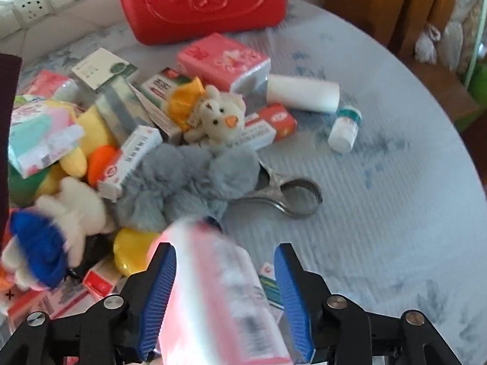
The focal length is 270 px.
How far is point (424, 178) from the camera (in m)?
0.31
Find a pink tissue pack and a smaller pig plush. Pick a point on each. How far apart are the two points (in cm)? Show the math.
Pink tissue pack: pixel (222, 61), depth ≈ 36.7 cm
Smaller pig plush: pixel (220, 111), depth ≈ 31.0 cm
Difference across the image ≈ 8.8 cm
Depth difference = 36.7 − 31.0 = 5.7 cm
Straight-line distance = √(difference across the image² + depth difference²) = √(8.8² + 5.7²) = 10.5 cm
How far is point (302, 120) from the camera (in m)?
0.37
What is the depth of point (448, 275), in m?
0.24
